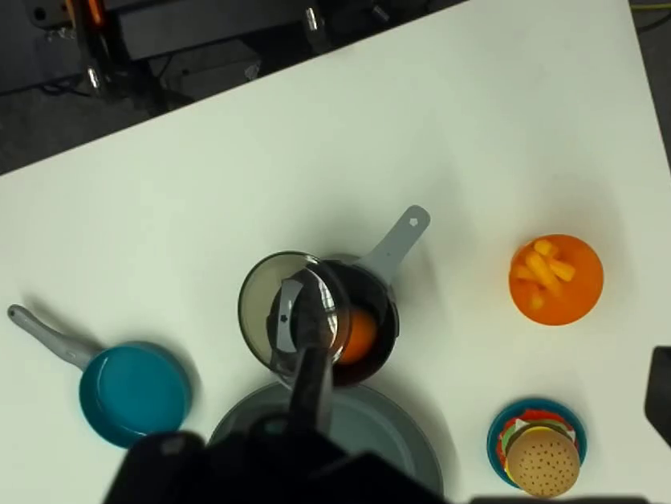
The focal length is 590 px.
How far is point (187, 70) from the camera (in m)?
1.300
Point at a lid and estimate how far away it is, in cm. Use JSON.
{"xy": [294, 304], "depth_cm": 50.2}
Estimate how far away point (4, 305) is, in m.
0.626
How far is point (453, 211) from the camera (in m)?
0.569
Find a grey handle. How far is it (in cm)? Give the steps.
Location: (70, 348)
Endpoints: (7, 312), (90, 360)
Apparent span = √((90 − 7)² + (360 − 312)²) = 96 px
Physical span ≈ 9.4 cm
Distance = focal length × physical span ÷ apparent span = 590 × 9.4 ÷ 96 = 57.8 cm
